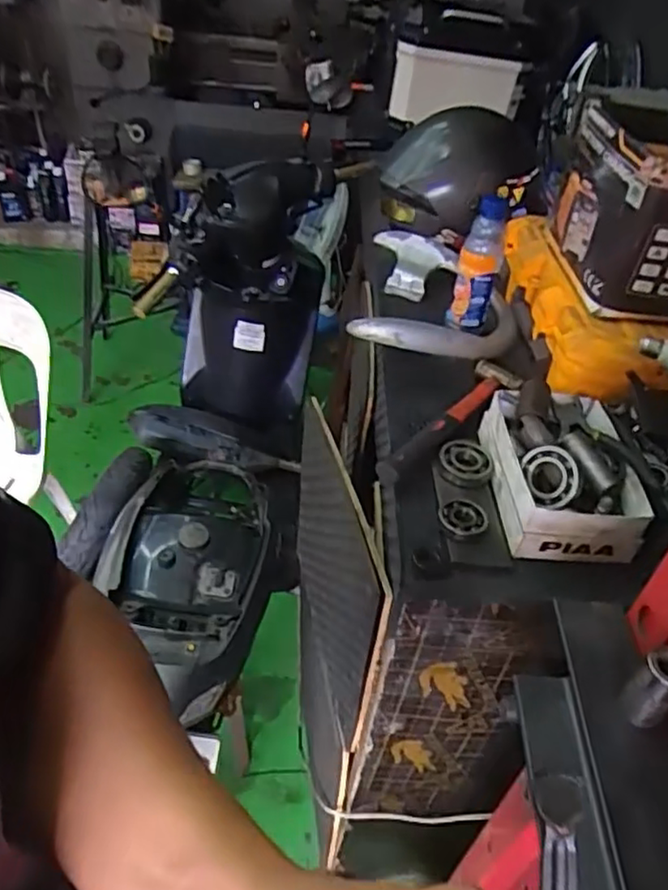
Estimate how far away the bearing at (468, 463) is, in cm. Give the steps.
Endpoints: (438, 462), (492, 462)
True size ~ 6.6 cm
Apparent size = 492 - 438 = 54 px
Focal length ~ 650 px
Depth = focal length * true size / apparent size = 650 * 6.6 / 54 = 79.4 cm
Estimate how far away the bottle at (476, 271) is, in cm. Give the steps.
Endpoints: (496, 194), (462, 330)
True size ~ 21.8 cm
Apparent size = sqrt((496 - 462)**2 + (330 - 194)**2) = 140 px
Depth = focal length * true size / apparent size = 650 * 21.8 / 140 = 101.2 cm
